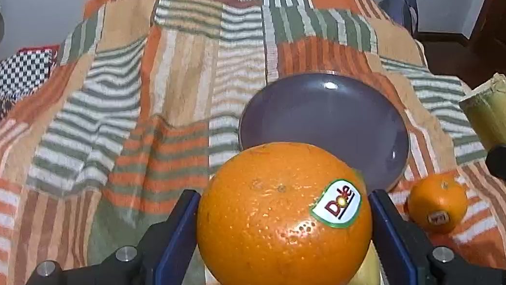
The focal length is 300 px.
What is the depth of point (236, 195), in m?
0.093
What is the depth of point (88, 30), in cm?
45.1
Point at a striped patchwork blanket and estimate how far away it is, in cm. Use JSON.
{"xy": [71, 160], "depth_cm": 26.3}
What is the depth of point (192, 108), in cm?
37.0
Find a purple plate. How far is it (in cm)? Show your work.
Location: (337, 114)
Edge pixels: (252, 98), (408, 150)
Apparent size = √((408 - 252)² + (150 - 98)²) = 164 px
True size ≈ 19.4 cm
Depth = focal length · true size / apparent size = 300 · 19.4 / 164 = 35.5 cm
